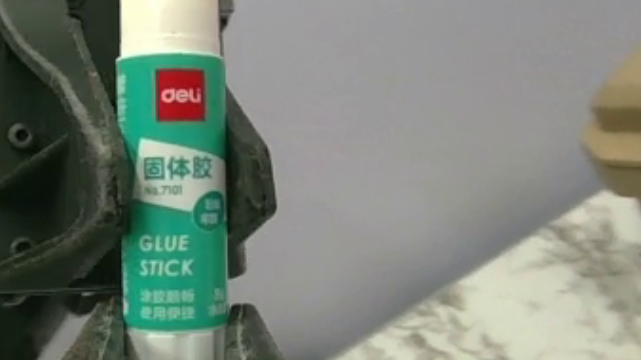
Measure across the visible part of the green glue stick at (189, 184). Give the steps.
Real span ≈ 1.6 cm
Endpoints: (133, 186), (224, 183)
Span in pixels = sqrt((224 - 133)^2 + (186 - 183)^2) = 91 px
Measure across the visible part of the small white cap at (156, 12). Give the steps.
Real span ≈ 1.7 cm
Endpoints: (121, 13), (218, 11)
Span in pixels = sqrt((218 - 121)^2 + (13 - 11)^2) = 97 px
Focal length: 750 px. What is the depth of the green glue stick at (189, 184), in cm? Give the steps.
Distance from the camera = focal length * real span / span in pixels = 750 * 1.6 / 91 = 13.2 cm
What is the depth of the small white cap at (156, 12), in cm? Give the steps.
Distance from the camera = focal length * real span / span in pixels = 750 * 1.7 / 97 = 13.1 cm
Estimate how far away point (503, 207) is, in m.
0.759
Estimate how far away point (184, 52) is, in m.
0.129
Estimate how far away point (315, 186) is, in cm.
72.9
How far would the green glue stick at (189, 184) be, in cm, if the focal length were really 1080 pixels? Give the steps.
Distance from the camera = focal length * real span / span in pixels = 1080 * 1.6 / 91 = 19.0 cm
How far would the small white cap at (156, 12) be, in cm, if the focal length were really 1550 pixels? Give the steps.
Distance from the camera = focal length * real span / span in pixels = 1550 * 1.7 / 97 = 27.2 cm
